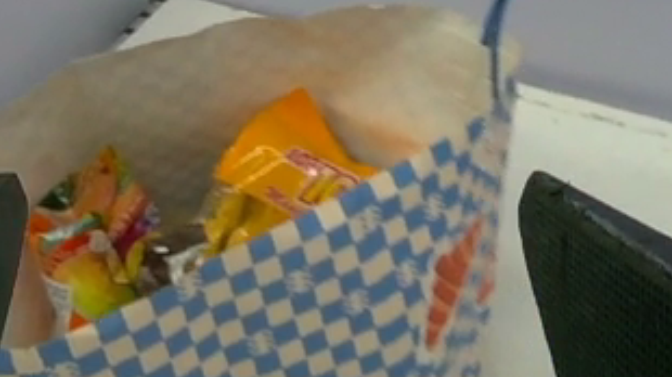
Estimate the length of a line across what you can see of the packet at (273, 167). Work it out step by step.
True size: about 9.6 cm
Opposite edges: (205, 206), (333, 133)
Size in the image = sqrt((333 - 205)^2 + (206 - 133)^2) = 147 px
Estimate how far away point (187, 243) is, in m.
0.462
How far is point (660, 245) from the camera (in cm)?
10.7
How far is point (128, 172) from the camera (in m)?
0.534
